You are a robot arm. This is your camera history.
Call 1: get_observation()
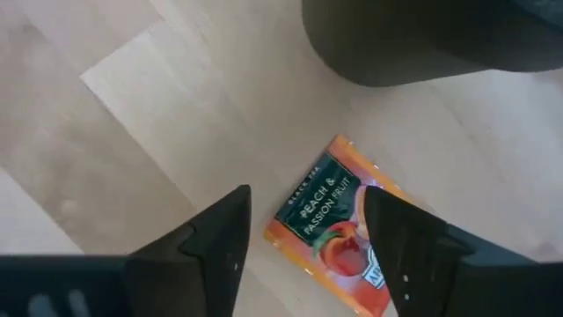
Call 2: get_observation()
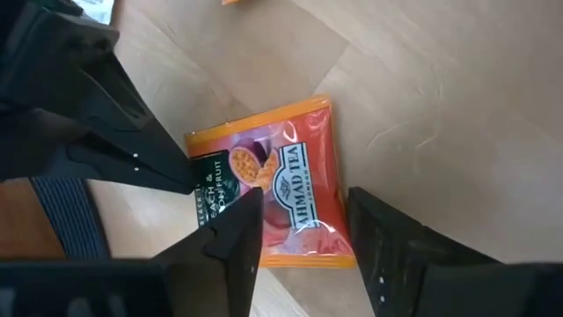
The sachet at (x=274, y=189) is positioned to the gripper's left.
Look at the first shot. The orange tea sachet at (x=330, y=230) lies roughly 0.04 m from the fingertips.
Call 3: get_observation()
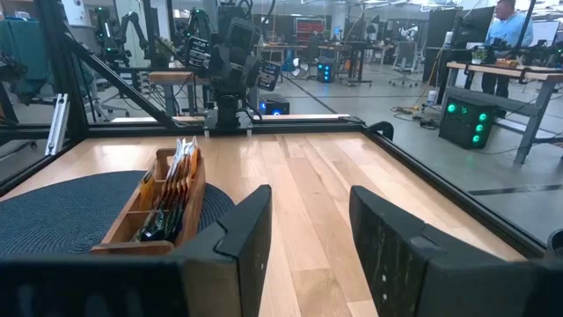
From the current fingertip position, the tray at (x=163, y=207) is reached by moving 0.15 m to the left, 0.11 m down and 0.19 m forward.
